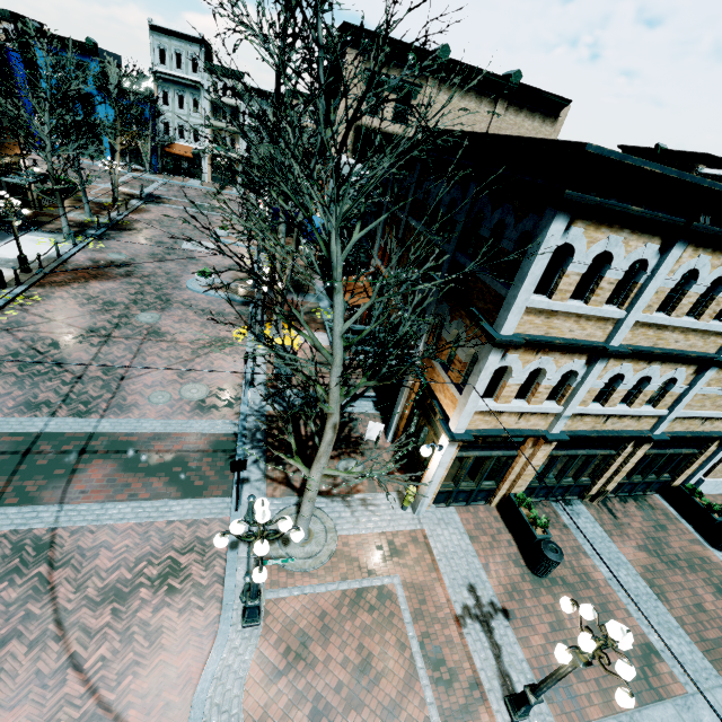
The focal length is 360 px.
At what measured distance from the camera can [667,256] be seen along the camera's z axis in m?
7.34

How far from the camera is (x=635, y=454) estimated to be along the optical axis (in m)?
11.5

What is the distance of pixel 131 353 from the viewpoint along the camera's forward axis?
14477 mm

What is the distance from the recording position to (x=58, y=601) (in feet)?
24.2

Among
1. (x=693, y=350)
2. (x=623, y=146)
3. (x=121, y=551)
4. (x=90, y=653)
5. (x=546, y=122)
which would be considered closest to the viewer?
(x=90, y=653)

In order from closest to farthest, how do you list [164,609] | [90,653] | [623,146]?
[90,653] → [164,609] → [623,146]

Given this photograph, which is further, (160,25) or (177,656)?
(160,25)

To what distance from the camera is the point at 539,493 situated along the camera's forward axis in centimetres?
1228

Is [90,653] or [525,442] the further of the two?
[525,442]

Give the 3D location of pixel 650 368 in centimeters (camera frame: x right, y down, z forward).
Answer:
(754, 19, 941)

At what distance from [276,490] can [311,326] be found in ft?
34.5

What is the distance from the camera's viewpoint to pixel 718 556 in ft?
39.2

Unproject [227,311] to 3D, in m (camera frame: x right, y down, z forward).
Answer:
(-7.04, -2.58, 19.02)

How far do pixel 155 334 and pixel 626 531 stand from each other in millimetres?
19599

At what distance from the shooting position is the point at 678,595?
34.3 feet

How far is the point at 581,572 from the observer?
10.4 meters

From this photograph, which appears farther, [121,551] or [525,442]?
[525,442]

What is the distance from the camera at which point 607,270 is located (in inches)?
291

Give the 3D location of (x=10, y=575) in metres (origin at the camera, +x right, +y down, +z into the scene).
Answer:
(-7.33, 4.50, 7.55)

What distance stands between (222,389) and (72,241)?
1612cm

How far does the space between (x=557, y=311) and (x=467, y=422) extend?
3236 mm

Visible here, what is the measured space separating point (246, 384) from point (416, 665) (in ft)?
33.7

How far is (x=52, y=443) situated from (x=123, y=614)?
5.67 meters
